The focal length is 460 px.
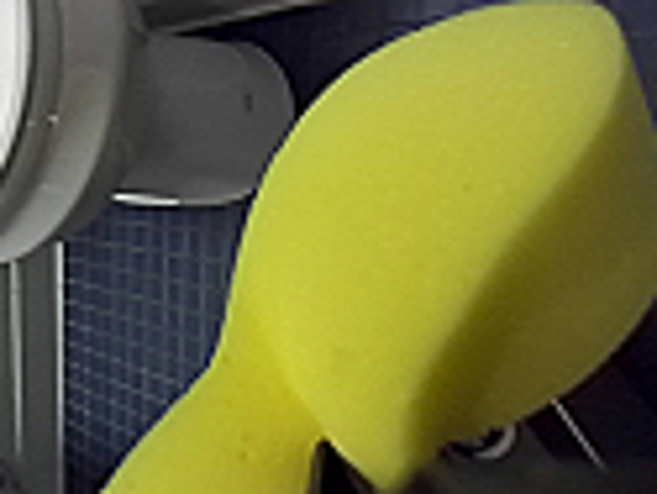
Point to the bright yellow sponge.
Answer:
(444, 239)

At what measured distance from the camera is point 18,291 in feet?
3.304

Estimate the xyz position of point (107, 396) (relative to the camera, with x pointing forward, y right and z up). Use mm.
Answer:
(1036, -523, -356)

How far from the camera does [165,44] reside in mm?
561

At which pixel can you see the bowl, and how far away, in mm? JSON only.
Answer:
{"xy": [197, 118], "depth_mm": 576}

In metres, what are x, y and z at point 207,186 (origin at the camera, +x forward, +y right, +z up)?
(0.666, -0.179, 0.089)

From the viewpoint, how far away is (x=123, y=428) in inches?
39.98

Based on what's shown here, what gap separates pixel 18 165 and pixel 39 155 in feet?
0.056

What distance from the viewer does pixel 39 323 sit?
1058 millimetres

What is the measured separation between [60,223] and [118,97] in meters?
0.140

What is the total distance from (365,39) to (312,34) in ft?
0.285

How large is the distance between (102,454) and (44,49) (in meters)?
1.057

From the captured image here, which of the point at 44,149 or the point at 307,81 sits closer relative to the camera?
the point at 44,149

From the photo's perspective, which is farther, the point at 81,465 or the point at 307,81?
the point at 81,465

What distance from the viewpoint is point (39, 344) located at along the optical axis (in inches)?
41.83

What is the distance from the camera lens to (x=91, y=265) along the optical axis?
3.390ft

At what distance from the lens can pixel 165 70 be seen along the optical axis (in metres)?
0.546

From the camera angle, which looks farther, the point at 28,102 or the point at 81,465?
the point at 81,465

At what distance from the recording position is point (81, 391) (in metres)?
1.087
